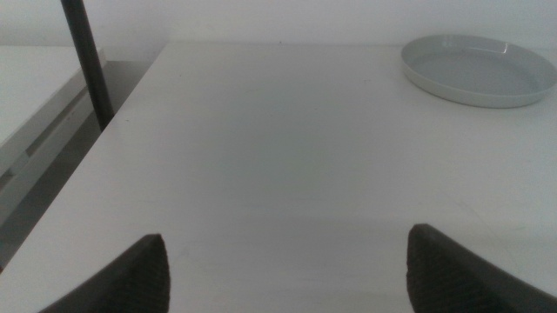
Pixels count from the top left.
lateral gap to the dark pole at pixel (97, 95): 7.6 in to the left.
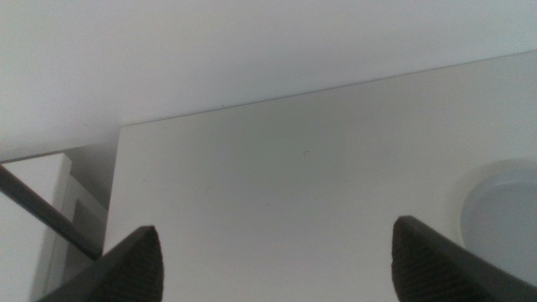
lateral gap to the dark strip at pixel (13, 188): 9.6 in to the left.
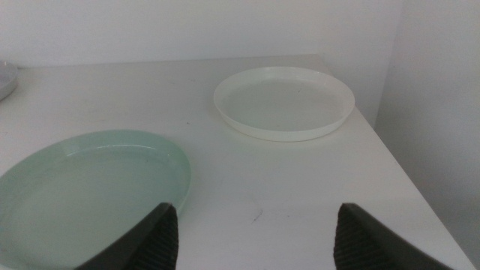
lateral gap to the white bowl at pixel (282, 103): 2.1 in to the right.
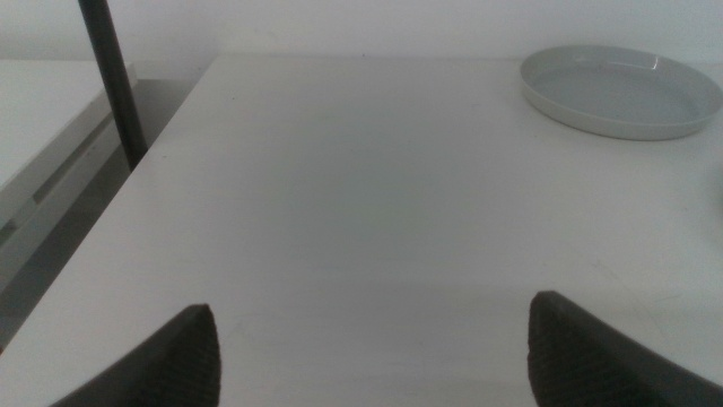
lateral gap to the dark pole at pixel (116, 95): 7.6 in to the left.
